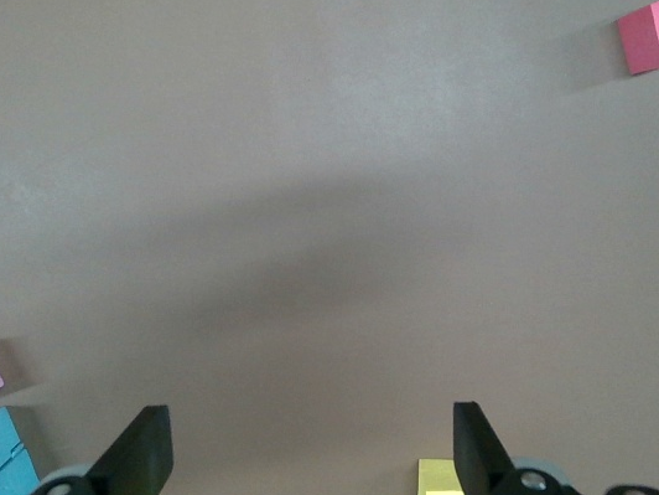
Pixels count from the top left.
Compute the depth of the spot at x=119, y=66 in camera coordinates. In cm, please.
51.8 cm
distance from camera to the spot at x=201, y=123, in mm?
526 mm
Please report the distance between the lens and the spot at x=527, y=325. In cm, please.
55.4 cm
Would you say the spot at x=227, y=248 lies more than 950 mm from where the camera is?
No
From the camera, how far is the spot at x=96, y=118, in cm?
53.1 cm
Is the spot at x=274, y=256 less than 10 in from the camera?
No
